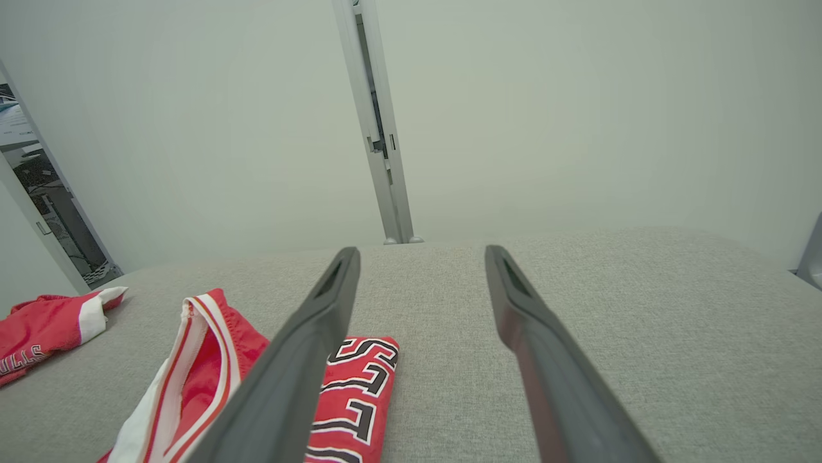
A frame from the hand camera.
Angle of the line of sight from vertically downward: 66 deg
